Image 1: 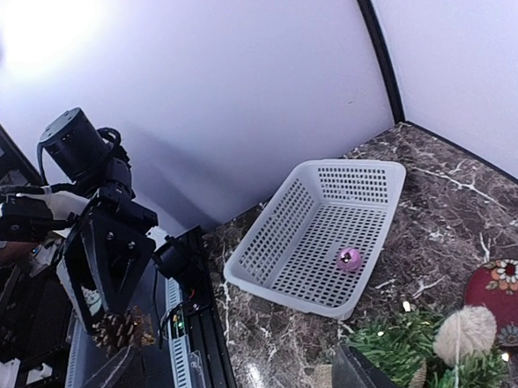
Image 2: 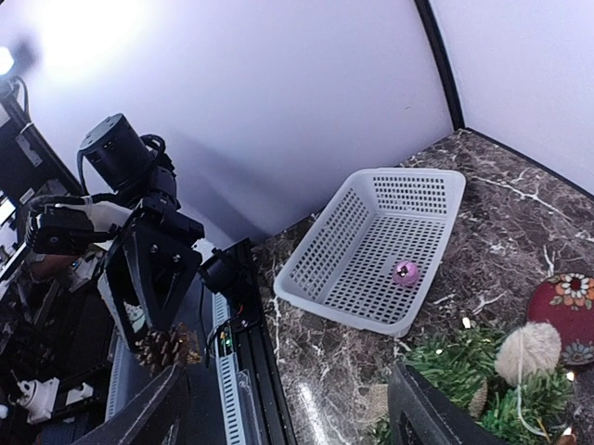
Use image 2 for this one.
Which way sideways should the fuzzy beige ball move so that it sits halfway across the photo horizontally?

Left

